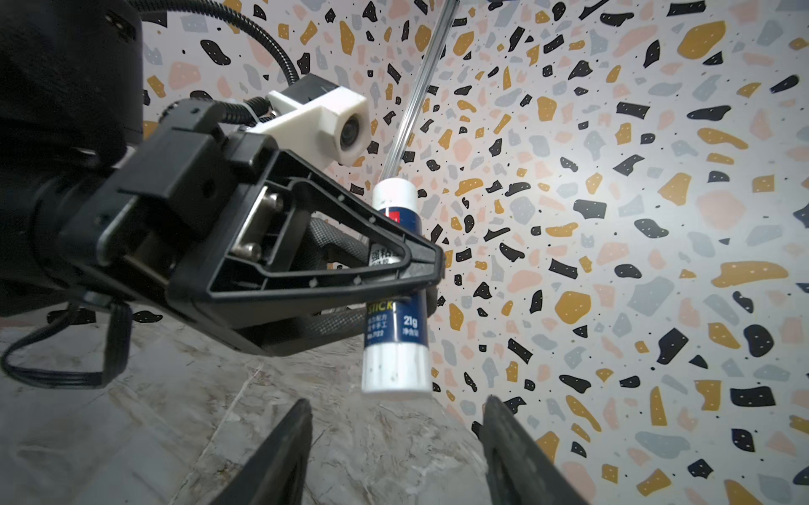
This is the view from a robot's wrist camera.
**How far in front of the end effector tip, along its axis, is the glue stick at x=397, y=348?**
0.5 inches

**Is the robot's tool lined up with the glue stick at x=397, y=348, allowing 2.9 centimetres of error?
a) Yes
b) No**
a

